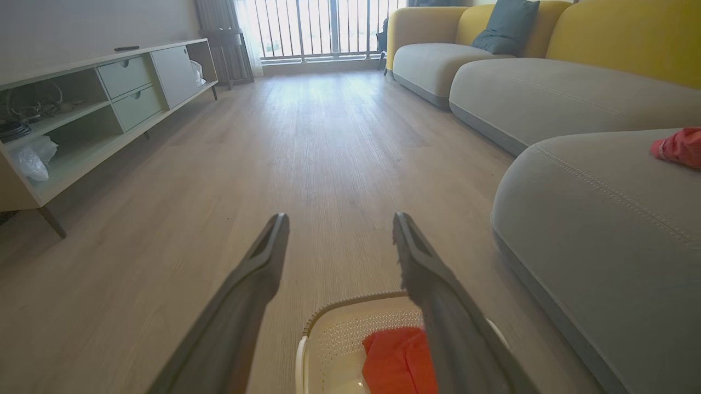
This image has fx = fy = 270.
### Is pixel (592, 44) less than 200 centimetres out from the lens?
yes

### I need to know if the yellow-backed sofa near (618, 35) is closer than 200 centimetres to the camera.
yes

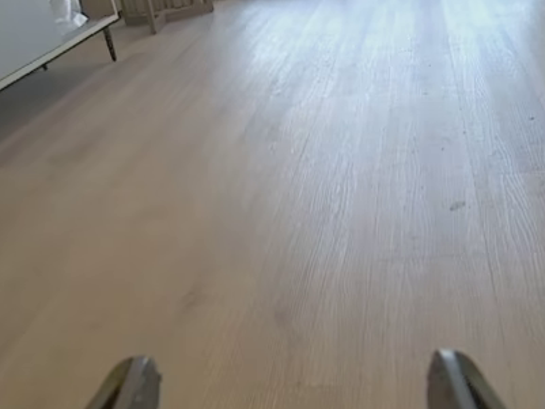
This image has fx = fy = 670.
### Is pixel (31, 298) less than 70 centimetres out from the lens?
no

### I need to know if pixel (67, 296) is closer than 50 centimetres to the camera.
no

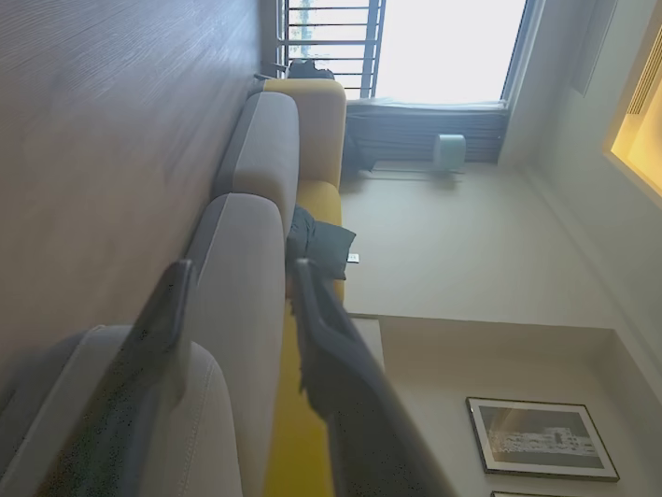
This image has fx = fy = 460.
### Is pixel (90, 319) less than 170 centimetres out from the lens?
yes

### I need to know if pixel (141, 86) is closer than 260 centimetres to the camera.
yes

